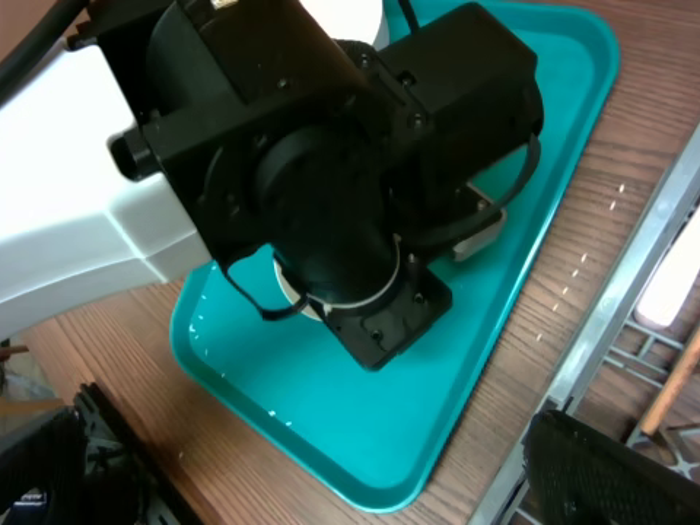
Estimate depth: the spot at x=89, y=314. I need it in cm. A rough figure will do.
58 cm from the camera.

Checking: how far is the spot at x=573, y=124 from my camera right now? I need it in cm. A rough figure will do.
I'd estimate 35 cm.

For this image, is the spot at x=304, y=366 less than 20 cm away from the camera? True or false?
False.

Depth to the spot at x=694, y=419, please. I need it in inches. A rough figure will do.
It's roughly 12 in from the lens.

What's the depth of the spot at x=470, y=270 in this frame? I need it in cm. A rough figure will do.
Roughly 37 cm from the viewpoint.

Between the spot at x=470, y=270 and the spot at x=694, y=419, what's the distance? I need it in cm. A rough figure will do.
About 16 cm apart.

